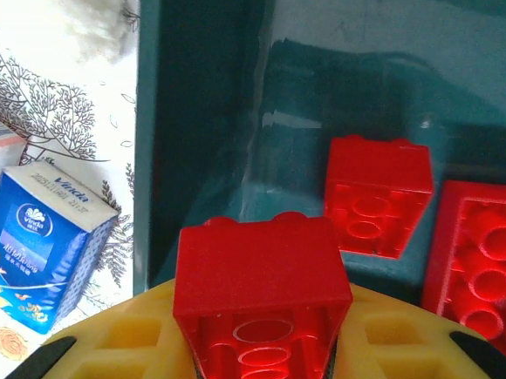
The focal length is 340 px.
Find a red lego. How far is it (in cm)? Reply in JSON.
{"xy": [263, 297], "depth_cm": 6.1}
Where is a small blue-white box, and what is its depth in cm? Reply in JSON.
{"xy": [48, 227], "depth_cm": 15.3}
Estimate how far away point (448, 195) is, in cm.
12.3
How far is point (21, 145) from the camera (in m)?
0.171
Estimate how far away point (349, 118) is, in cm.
13.4
